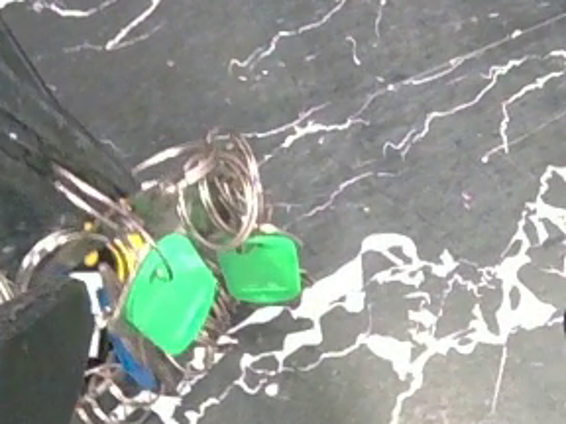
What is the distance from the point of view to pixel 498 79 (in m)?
0.340

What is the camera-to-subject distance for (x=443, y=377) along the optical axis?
11.91 inches

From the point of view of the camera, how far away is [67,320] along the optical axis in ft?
0.467

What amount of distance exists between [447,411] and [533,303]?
0.170 ft

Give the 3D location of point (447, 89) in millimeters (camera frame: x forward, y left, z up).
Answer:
(339, -67, 50)

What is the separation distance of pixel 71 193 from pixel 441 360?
172 mm

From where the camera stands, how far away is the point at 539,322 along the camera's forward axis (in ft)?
1.008

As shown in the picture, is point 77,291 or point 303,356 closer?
point 77,291

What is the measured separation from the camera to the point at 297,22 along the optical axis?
351mm

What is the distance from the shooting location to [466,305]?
311mm

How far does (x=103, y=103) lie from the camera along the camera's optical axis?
13.48 inches

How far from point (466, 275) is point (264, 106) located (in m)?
0.103

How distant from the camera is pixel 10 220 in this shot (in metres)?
0.328

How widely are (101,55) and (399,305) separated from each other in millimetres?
155

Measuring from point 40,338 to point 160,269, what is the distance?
62mm

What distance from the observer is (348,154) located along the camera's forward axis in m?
0.332

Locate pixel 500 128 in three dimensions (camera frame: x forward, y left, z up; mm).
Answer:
(333, -87, 33)

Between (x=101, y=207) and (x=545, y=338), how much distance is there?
0.189 metres

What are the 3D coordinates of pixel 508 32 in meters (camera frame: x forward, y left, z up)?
(0.346, -0.094, 0.075)
